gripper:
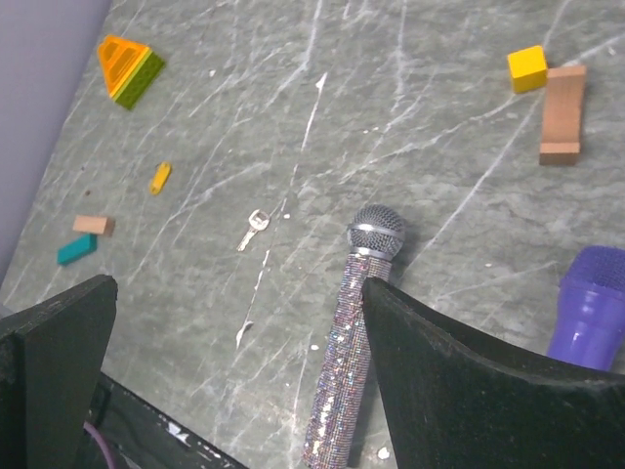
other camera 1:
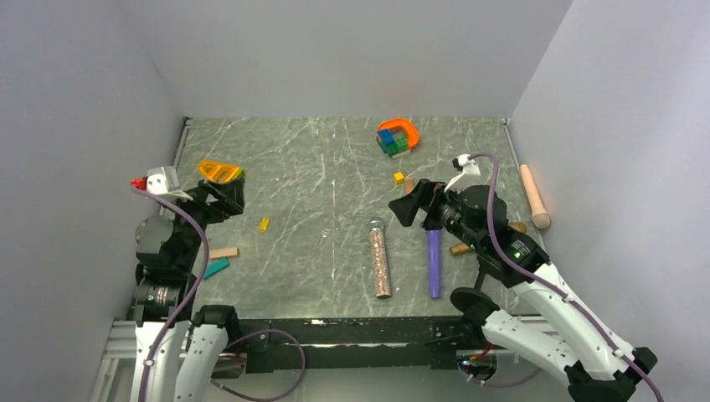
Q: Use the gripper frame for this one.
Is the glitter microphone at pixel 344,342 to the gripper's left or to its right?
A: Right.
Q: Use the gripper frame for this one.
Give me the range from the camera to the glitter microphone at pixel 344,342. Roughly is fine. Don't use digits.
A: Thirty-six centimetres.
